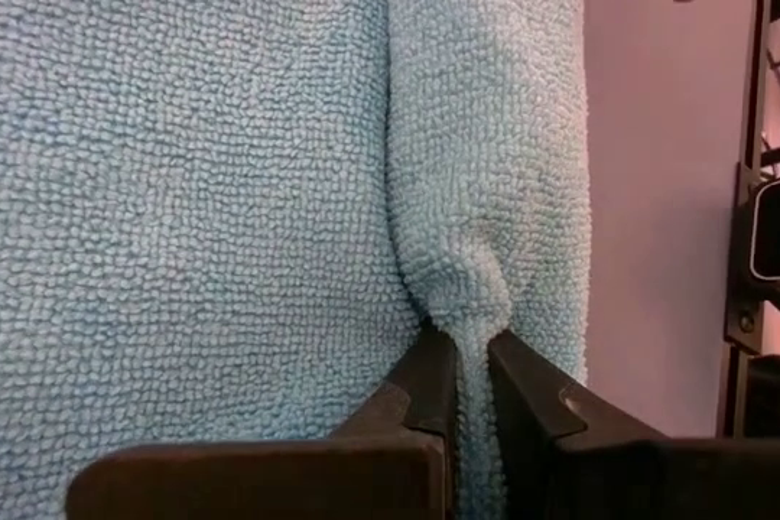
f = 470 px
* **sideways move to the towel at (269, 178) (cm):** left: 4
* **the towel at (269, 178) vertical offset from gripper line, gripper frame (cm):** up: 4
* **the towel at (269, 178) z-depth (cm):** 10
